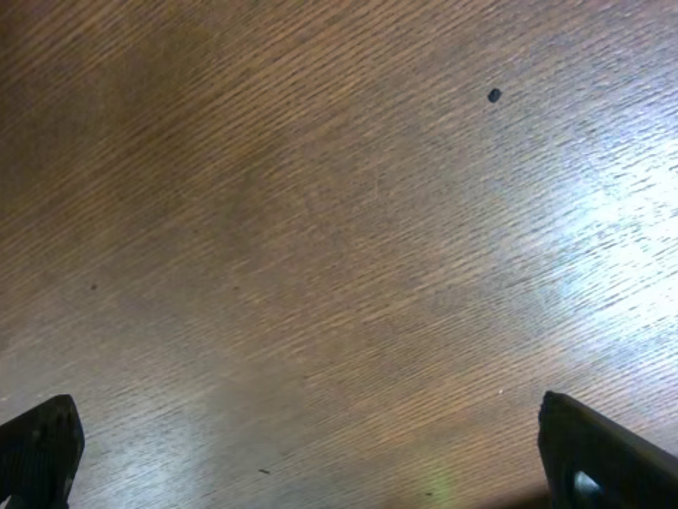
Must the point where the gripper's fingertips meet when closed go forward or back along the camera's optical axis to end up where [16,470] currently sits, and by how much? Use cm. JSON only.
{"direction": "back", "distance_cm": 2.2}

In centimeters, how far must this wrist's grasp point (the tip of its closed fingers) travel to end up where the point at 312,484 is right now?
15.6

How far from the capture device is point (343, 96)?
0.549ft

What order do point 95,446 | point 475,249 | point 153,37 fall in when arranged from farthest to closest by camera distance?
point 95,446 > point 475,249 > point 153,37

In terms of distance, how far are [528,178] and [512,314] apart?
0.056 metres

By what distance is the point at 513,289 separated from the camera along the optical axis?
0.193 m

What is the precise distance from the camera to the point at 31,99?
0.547ft

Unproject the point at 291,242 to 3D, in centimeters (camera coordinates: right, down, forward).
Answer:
(-2.0, -0.5, 18.6)

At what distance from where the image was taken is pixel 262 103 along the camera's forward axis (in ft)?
0.552

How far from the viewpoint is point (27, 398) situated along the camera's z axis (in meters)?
0.213

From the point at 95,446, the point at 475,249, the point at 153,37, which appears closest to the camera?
the point at 153,37

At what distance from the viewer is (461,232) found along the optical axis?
0.606 feet

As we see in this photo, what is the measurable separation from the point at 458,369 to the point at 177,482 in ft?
0.502

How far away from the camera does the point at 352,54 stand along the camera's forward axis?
0.534 ft

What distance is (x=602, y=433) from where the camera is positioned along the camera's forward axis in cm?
7.8

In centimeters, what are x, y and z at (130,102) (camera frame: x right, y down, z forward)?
(-7.9, -5.8, 16.7)

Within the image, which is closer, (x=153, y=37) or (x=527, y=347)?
(x=153, y=37)

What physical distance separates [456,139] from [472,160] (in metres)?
0.010

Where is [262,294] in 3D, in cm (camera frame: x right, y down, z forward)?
(-3.3, 1.7, 19.4)

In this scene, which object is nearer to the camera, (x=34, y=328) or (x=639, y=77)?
(x=639, y=77)

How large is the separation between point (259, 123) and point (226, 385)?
11.9 centimetres

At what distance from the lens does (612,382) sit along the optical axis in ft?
0.678

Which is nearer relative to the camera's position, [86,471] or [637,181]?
[637,181]

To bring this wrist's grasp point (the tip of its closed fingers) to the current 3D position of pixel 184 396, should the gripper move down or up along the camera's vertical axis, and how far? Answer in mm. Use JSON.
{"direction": "down", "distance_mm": 33}

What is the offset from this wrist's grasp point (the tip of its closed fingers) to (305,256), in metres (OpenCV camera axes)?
(-0.005, -0.034, 0.094)

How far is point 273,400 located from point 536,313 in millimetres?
121

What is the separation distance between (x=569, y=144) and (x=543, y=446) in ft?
0.391
